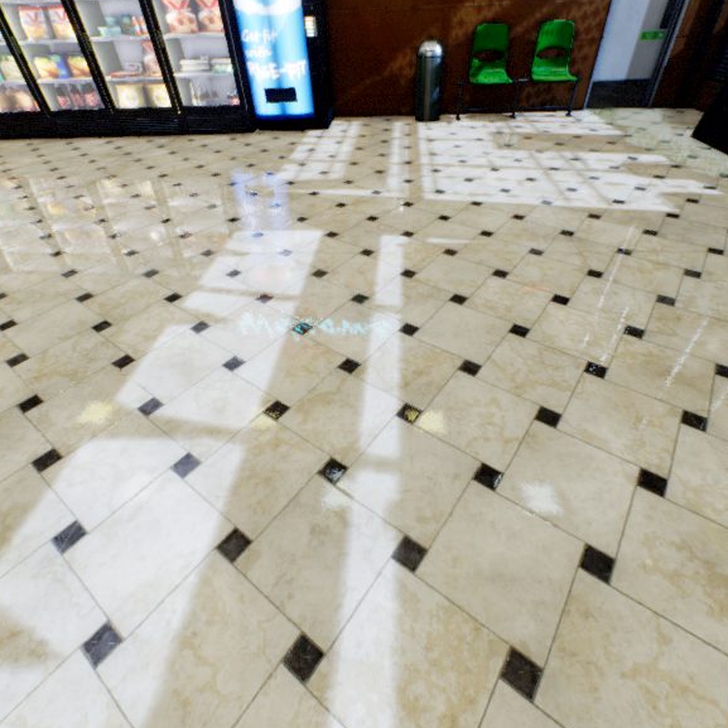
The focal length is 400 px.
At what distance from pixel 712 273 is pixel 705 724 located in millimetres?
2597

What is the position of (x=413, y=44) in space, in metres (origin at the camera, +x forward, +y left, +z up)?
(5.74, -0.73, 4.71)

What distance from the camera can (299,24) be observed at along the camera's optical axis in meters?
5.06

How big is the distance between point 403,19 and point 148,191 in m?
4.39

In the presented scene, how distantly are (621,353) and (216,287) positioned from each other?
2.51 metres

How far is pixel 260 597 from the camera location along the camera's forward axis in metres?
1.36

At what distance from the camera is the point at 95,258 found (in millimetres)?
3189

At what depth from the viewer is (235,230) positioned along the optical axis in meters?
3.45

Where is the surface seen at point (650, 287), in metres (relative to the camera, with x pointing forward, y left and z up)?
(2.52, -1.83, 0.50)

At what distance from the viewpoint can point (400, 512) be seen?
153 cm

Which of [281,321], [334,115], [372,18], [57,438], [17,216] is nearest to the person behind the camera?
[57,438]

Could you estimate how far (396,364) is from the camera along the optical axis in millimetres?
2125

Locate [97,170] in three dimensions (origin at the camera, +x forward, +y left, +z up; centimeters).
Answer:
(489, 324, 236)

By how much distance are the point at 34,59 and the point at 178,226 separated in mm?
4844

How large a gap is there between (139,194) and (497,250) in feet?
12.1

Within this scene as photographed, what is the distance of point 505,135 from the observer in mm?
5269

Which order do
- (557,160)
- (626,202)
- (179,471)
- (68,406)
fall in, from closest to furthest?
(179,471) → (68,406) → (626,202) → (557,160)

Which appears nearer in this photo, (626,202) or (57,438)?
(57,438)

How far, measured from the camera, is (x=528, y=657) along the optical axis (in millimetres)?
1195

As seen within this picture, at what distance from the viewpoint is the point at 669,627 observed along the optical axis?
123 centimetres

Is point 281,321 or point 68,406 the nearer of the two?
point 68,406

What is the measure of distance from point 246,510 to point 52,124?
750 centimetres

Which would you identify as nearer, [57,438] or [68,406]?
[57,438]
